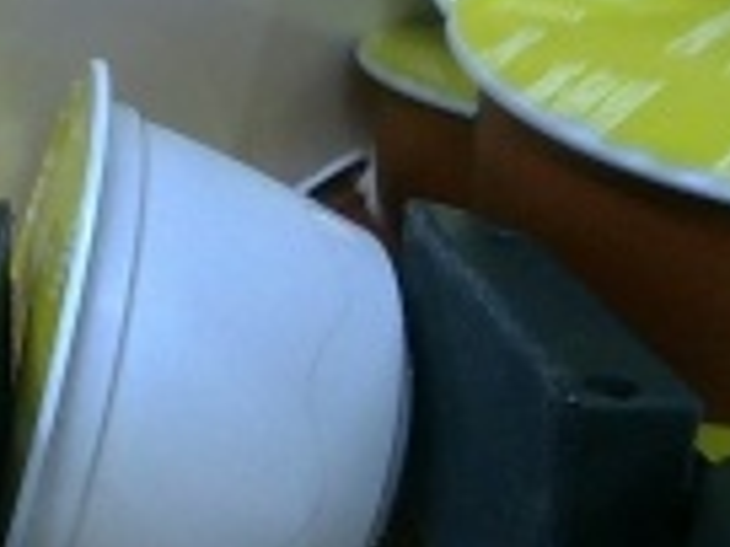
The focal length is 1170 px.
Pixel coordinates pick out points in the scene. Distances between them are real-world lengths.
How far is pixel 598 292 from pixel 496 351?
0.036ft

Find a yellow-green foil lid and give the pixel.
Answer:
(61,260)

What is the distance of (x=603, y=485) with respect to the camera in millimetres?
76

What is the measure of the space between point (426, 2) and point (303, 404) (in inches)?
3.86

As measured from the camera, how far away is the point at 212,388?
82 millimetres

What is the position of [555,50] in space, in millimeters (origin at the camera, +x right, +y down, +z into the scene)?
(15, -19, 105)

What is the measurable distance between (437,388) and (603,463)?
1.9 centimetres

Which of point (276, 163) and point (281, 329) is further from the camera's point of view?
point (276, 163)

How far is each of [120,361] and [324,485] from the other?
1.9 centimetres

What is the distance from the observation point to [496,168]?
9.3cm

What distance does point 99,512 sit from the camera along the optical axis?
0.078 meters

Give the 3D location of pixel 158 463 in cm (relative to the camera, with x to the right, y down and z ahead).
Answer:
(-1.4, 1.3, 8.0)

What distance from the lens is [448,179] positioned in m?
0.158

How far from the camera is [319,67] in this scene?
0.159 meters

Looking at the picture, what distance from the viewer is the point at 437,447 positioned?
92 mm

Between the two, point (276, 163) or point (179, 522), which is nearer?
point (179, 522)

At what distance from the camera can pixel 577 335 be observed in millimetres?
82
